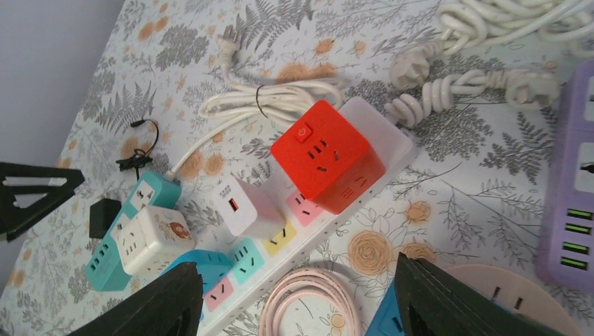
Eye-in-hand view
(1) Suppose the blue block seen at (213, 264) is dragged straight away from the red cube adapter. Which way does it move in the camera's view, left or right?
[A] left
[B] right
Solution: [A]
(2) If I tell you to grab whichever is farther right in the image, which do you take, the red cube adapter or the blue block seen at (213, 264)?
[A] the red cube adapter
[B] the blue block
Solution: [A]
(3) Reading the picture downward from its upper edge, which comes last, the red cube adapter or the blue block seen at (213, 264)?
[A] the red cube adapter
[B] the blue block
Solution: [B]
